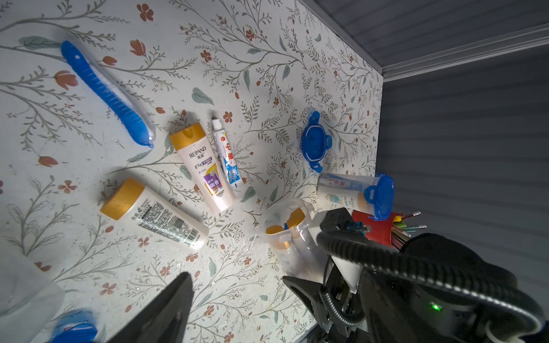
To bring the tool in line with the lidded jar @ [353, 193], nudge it right.
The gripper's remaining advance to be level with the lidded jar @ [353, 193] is 27.6cm.
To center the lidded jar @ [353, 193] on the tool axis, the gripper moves 16.7cm right and 13.2cm down.
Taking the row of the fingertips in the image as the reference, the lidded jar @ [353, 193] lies above it.
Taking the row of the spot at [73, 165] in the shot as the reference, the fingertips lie below it.
